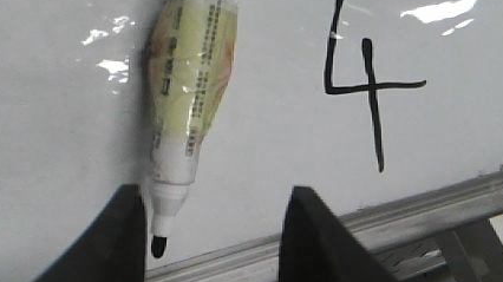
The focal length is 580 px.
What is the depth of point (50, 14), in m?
0.182
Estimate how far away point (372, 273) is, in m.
0.083
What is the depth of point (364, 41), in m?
0.233
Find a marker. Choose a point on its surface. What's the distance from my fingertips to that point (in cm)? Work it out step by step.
Where the fingertips would meet: pixel (216, 227), depth: about 11.6 cm
Marker: pixel (193, 38), depth: about 17.7 cm
Forward = object depth - fingertip depth = 17.7 - 11.6 = 6.1 cm
Right of the fingertips: about -0.7 cm
Down from the fingertips: about -4.0 cm
Distance = sqrt(forward^2 + right^2 + down^2) = sqrt(6.1^2 + (-0.7)^2 + (-4.0)^2) = 7.3 cm
